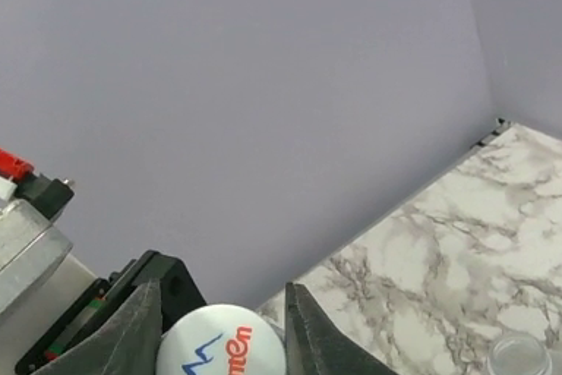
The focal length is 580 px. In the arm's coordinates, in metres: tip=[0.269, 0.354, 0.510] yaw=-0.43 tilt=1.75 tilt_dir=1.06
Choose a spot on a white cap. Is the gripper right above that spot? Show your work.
White cap: pixel (224, 368)
Spot straight below the gripper: below the picture
Gap right in the picture ≈ 0.000 m
Gap up in the picture ≈ -0.025 m (measured parallel to the ground, though from here the point appears above the landing spot)
Picture right, in the arm's axes = (cos(yaw), sin(yaw)) = (cos(-0.43), sin(-0.43)) = (0.909, -0.417)
Picture up, in the arm's axes = (-sin(yaw), cos(yaw)) = (0.417, 0.909)
Move = gap right * picture right + gap up * picture up = 0.000 * (0.909, -0.417) + (-0.025) * (0.417, 0.909) = (-0.010, -0.023) m
Target = tip + move = (0.269, 0.354) + (-0.010, -0.023) = (0.259, 0.331) m
Length of the move = sqrt((-0.010)^2 + (-0.023)^2) = 0.025 m
Lined up (within 0.02 m)? 0.025 >= 0.02, so no
